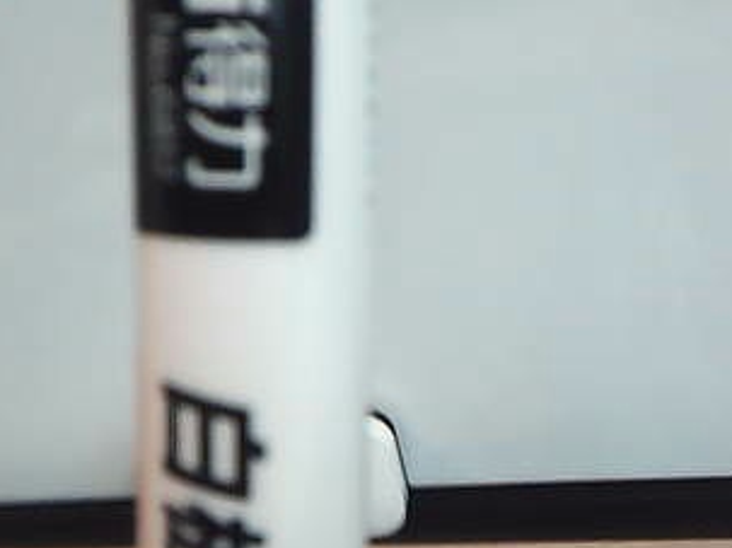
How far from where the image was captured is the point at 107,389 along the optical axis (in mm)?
552

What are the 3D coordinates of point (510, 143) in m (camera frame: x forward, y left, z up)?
(0.441, -0.058, 0.052)

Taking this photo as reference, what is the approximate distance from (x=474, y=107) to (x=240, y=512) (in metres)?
0.385

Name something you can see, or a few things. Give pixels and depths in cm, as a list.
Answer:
- pen (247, 370): 6.4 cm

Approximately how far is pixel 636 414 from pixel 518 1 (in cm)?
18.8

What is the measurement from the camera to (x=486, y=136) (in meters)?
0.442

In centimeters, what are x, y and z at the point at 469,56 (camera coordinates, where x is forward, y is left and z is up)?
(42.9, -4.0, 8.4)

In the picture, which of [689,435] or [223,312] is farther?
[689,435]

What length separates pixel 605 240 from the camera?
0.450m

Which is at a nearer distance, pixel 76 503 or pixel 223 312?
pixel 223 312

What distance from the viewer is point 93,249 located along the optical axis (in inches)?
20.27

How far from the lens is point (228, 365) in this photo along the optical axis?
0.064 meters

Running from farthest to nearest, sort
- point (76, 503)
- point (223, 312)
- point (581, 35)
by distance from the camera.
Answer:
point (76, 503), point (581, 35), point (223, 312)

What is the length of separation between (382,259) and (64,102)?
15.3 centimetres

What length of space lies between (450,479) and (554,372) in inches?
3.16

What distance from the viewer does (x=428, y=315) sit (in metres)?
0.486

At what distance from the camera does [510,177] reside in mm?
448

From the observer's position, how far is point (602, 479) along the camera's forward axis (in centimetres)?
50.4
